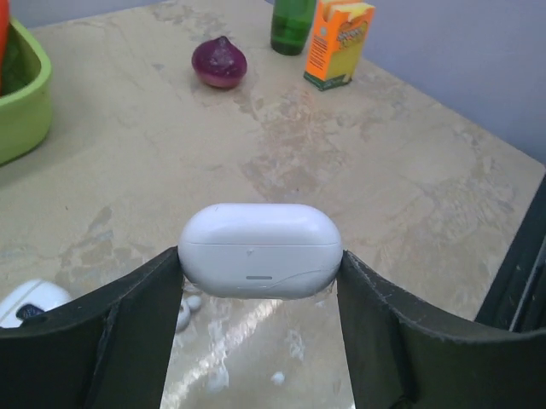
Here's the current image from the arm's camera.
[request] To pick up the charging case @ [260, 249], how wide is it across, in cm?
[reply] 3.9 cm wide.
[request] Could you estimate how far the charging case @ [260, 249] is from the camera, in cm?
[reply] Roughly 12.9 cm.
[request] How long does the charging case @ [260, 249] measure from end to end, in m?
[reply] 0.066 m or so.
